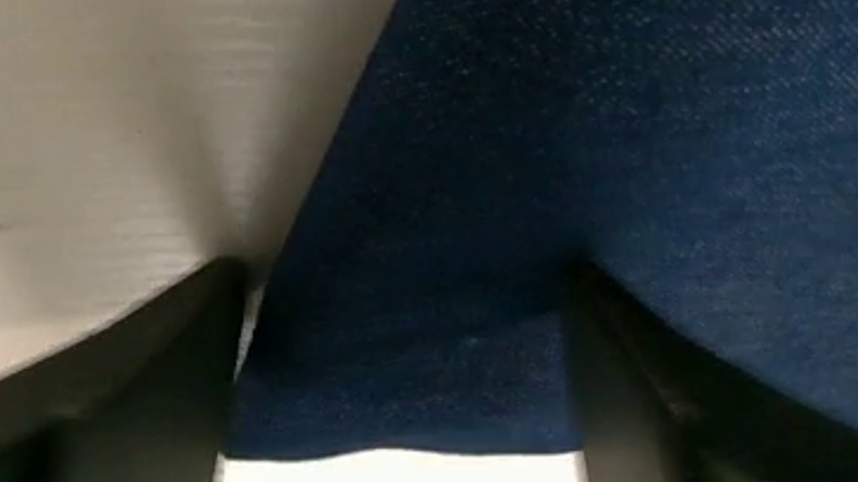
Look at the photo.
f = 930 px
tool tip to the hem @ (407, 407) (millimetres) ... 29
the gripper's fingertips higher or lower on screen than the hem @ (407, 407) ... higher
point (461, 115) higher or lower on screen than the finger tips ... higher
